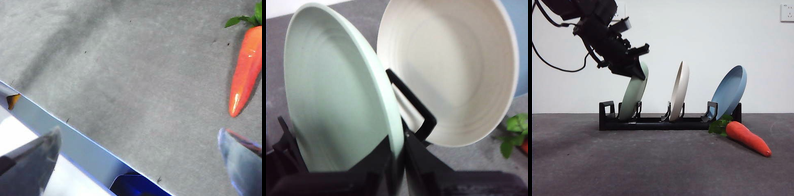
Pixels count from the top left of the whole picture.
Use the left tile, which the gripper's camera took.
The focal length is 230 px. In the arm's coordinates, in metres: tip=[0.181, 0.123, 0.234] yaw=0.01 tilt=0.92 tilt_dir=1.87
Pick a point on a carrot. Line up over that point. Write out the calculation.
Carrot: pixel (249, 68)
Going straight down, the gripper lands at: (195, 182)
Error right in the picture ≈ 0.095 m
Error up in the picture ≈ 0.146 m
Picture right, in the arm's axes = (cos(yaw), sin(yaw)) = (cos(0.01), sin(0.01)) = (1.000, 0.010)
Picture up, in the arm's axes = (-sin(yaw), cos(yaw)) = (-0.010, 1.000)
Move = error right · picture right + error up · picture up = 0.095 · (1.000, 0.010) + 0.146 · (-0.010, 1.000) = (0.094, 0.147) m
Target = tip + move = (0.181, 0.123) + (0.094, 0.147) = (0.275, 0.270) m
Length of the move = √(0.094² + 0.147²) = 0.174 m
Lined up before the move (within 0.02 m)? 0.174 ≥ 0.02, so no
